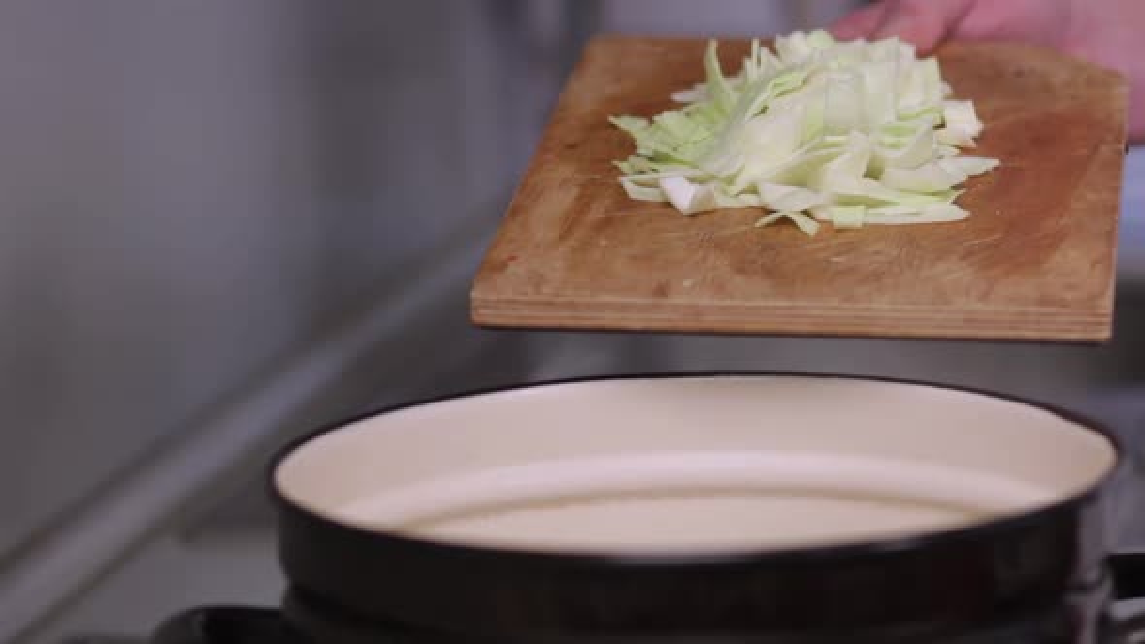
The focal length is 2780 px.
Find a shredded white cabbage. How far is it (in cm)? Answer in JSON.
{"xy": [814, 136], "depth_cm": 102.4}
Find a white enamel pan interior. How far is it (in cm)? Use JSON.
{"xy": [693, 464], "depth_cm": 83.8}
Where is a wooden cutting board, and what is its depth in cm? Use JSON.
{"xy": [833, 270], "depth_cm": 93.6}
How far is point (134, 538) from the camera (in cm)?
135.2
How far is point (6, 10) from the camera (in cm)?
119.8
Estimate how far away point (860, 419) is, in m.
0.824
